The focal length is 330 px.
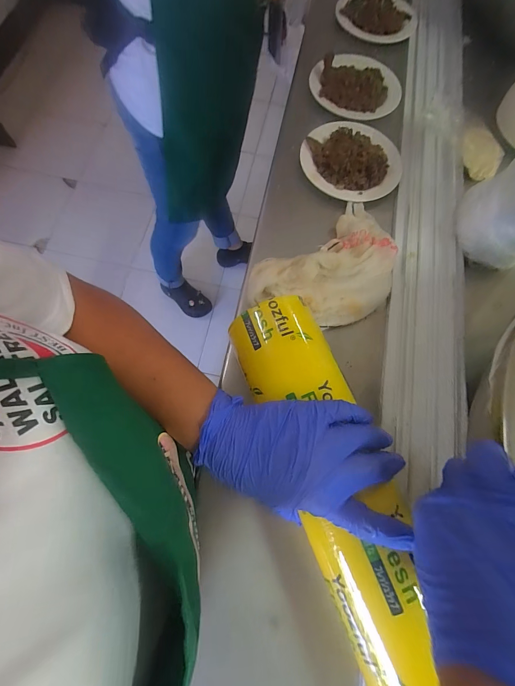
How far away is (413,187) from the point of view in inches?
19.31

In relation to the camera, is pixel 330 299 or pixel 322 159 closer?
pixel 330 299

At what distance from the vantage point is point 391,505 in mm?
251

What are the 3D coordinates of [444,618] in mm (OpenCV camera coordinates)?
(93, 137, 163)

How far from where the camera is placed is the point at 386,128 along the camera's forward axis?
535 millimetres

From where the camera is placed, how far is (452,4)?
0.668 metres

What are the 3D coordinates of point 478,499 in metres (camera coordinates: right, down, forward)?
(0.127, 0.090, 0.187)

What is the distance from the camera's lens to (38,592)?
5.61 inches

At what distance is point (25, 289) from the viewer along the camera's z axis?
23.5 cm

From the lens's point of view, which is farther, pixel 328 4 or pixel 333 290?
pixel 328 4

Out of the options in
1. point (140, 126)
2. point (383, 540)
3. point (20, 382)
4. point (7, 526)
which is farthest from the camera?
point (140, 126)

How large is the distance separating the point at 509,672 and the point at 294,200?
48.5 centimetres

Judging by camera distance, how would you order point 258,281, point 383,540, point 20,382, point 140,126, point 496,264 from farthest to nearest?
point 140,126, point 496,264, point 258,281, point 383,540, point 20,382

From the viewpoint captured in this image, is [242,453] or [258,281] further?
[258,281]

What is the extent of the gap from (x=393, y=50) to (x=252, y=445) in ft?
2.572

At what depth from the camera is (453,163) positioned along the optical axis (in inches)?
18.90

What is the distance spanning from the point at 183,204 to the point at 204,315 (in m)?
0.474

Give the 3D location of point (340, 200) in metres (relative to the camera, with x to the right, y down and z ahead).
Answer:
(0.117, -0.202, 0.463)

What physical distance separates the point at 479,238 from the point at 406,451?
28.6 cm

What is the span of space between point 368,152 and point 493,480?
0.451m

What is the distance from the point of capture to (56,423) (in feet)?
0.564

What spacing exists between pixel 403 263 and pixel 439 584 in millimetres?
355

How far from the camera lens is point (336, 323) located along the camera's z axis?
1.308 ft
